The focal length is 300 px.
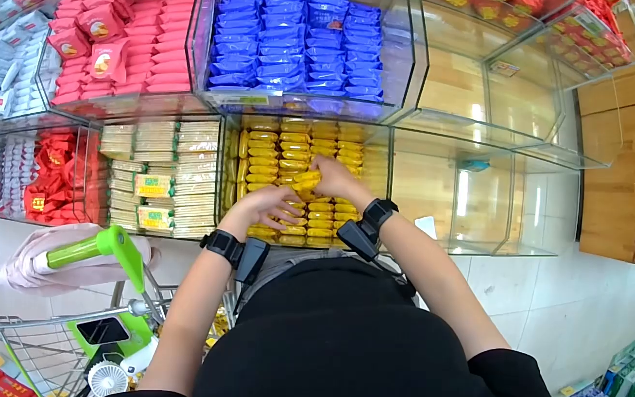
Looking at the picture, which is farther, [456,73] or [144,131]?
[456,73]

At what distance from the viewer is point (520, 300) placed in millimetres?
1363

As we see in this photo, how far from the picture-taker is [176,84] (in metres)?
0.378

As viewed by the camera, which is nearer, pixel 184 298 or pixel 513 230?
pixel 184 298

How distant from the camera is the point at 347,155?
689 millimetres

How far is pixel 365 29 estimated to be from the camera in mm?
482

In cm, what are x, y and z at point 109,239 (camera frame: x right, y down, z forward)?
(-24.5, 4.6, 28.8)

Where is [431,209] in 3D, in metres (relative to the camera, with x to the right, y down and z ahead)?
(0.314, 0.027, 0.782)

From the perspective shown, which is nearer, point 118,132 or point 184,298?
point 184,298

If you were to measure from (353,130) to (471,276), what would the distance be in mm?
1107

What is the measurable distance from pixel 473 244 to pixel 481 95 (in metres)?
0.408

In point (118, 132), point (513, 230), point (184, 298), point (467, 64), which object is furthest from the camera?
point (513, 230)

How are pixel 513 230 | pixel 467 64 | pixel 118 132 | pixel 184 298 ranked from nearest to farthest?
pixel 184 298 → pixel 118 132 → pixel 467 64 → pixel 513 230

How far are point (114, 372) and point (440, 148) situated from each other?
0.954 m

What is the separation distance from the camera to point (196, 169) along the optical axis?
528 mm

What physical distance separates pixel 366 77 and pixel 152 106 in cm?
40.6

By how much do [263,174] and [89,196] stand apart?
1.347ft

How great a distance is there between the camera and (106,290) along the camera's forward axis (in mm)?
1319

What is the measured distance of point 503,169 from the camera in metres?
0.806

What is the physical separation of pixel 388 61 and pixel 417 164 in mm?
352

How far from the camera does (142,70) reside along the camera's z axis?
14.44 inches

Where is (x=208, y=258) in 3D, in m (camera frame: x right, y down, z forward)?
(-0.148, 0.083, 0.384)

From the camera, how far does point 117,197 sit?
55.3 centimetres
